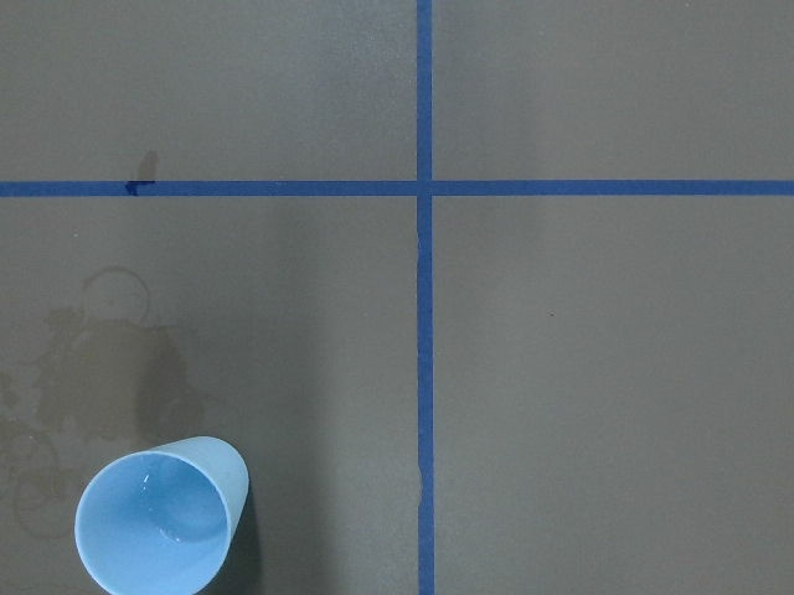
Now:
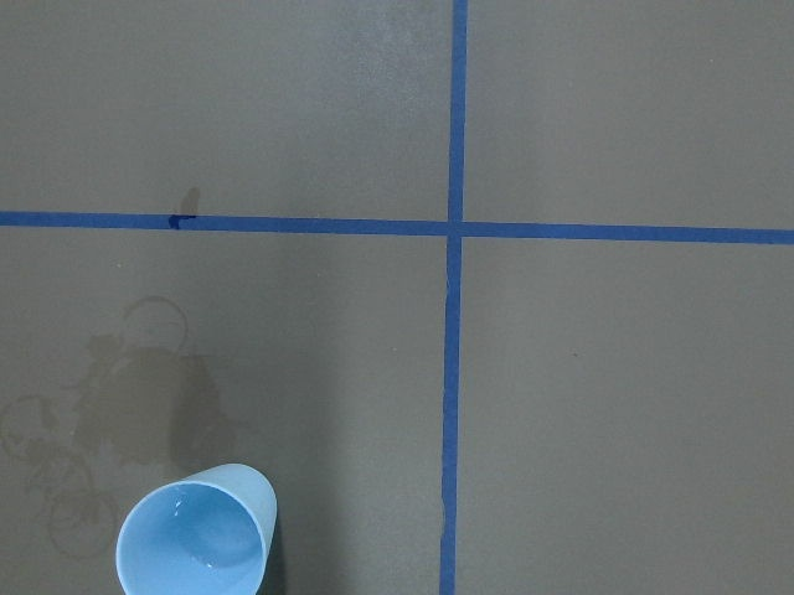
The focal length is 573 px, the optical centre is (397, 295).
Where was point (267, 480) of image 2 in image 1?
[237, 452]
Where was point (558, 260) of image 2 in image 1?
[533, 218]
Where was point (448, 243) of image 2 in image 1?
[418, 203]
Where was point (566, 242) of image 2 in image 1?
[541, 198]
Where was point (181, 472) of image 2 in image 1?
[147, 446]
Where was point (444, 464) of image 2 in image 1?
[420, 431]
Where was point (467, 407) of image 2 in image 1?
[441, 372]
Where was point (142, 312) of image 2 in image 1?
[101, 284]
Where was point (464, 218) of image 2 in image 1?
[434, 177]
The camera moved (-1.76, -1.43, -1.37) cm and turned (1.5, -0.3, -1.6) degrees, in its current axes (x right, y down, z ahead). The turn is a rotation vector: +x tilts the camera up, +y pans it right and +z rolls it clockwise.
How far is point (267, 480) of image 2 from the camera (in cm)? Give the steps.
Same point in image 1: (237, 452)
Lens distortion: small
Without the rotation = (237, 452) rotated by (-1.5, 0.3, 1.6) degrees = (234, 463)
Parallax in x = 234 - 267 = -33 px
Pixels from centre = 234 - 397 = -163 px
Depth = (focal length * move right - pixels from centre * move ahead) / parallax = (573 * (-1.76) - (-163) * (-1.37)) / (-33) = (-1008.48 - 223.31) / (-33) = -1231.79 / (-33) = 37.3 cm
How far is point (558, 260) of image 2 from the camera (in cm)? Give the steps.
Same point in image 1: (533, 218)
Lens distortion: small
Without the rotation = (533, 218) rotated by (-1.5, 0.3, 1.6) degrees = (538, 237)
Parallax in y = 237 - 260 = -23 px
Pixels from centre = 237 - 295 = -58 px
Depth = (focal length * move down - pixels from centre * move ahead) / parallax = (573 * (-1.43) - (-58) * (-1.37)) / (-23) = (-819.39 - 79.46) / (-23) = -898.85 / (-23) = 39.1 cm
